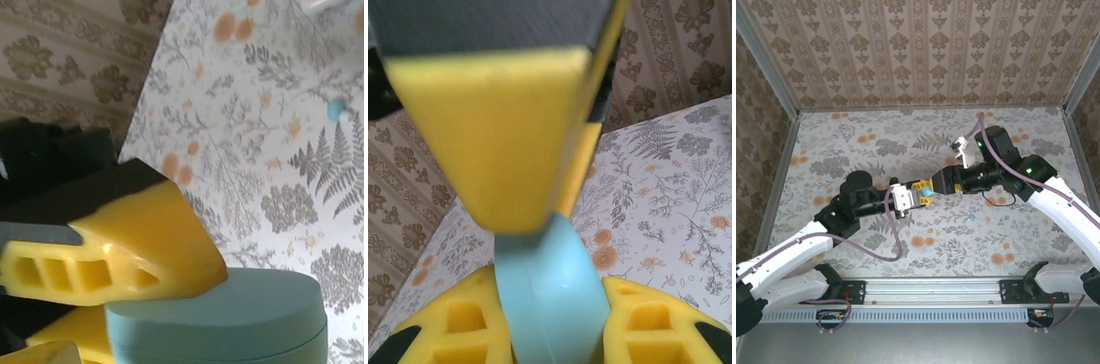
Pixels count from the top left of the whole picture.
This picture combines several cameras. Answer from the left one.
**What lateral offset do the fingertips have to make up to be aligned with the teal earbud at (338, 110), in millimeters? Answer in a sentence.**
The sideways correction needed to align the end effector with the teal earbud at (338, 110) is 113 millimeters to the right.

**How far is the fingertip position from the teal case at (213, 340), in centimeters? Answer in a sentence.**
The straight-line distance between the gripper tips and the teal case at (213, 340) is 1.2 centimeters.

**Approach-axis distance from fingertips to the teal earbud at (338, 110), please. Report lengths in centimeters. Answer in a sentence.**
The forward distance from the fingertips along the gripper's axis to the teal earbud at (338, 110) is 32.4 centimeters.

